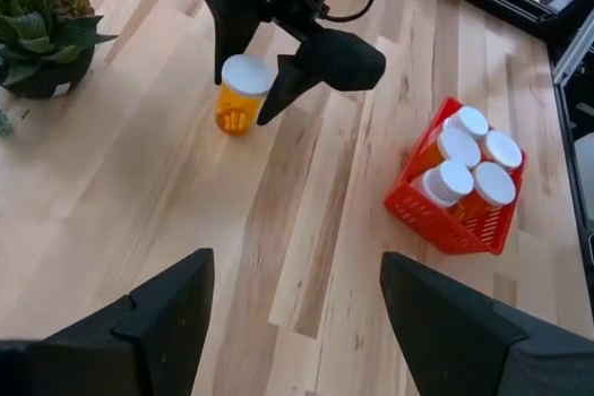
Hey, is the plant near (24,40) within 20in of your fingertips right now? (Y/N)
Y
